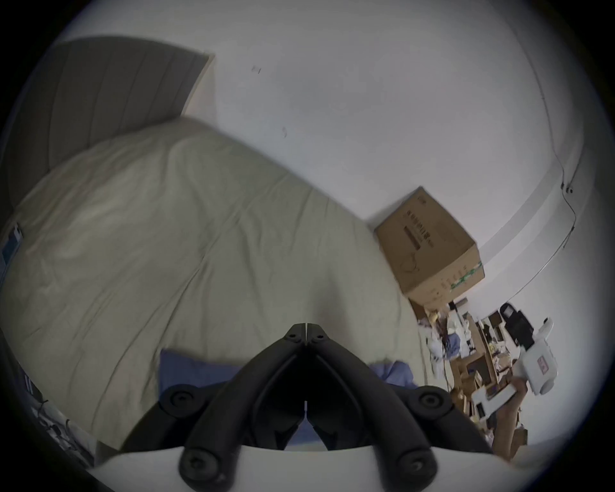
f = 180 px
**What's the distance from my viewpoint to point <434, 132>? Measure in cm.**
About 81.9 centimetres from the camera.

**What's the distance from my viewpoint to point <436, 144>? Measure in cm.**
About 87.3 centimetres from the camera.

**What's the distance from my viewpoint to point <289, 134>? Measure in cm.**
About 87.2 centimetres from the camera.

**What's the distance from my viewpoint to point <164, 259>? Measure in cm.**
About 26.3 centimetres from the camera.

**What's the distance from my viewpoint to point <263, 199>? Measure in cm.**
About 59.7 centimetres from the camera.

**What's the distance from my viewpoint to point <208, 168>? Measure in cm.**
About 50.6 centimetres from the camera.

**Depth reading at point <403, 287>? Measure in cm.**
I'd say 92.2 centimetres.

